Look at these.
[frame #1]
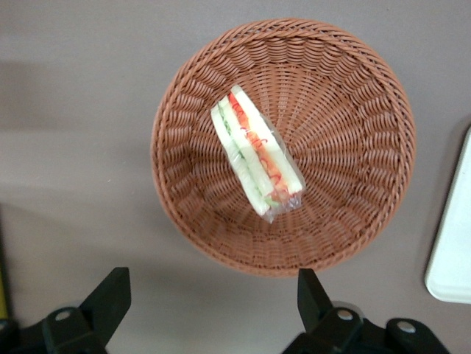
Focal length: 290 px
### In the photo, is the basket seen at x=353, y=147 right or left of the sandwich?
right

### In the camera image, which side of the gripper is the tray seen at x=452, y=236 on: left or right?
right

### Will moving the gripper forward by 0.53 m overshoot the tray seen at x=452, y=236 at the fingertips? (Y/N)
Y

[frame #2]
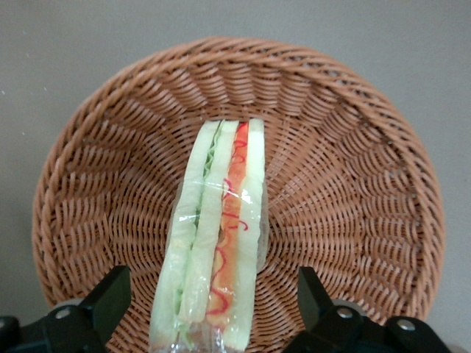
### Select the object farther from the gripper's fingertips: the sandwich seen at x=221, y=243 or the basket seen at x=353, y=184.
the basket

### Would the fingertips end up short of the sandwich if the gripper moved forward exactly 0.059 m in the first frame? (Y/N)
Y

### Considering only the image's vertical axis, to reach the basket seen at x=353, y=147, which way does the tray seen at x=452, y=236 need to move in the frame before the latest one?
up

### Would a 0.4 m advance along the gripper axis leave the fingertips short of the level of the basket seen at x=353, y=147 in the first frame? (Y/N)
N

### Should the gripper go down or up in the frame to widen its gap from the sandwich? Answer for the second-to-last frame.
down

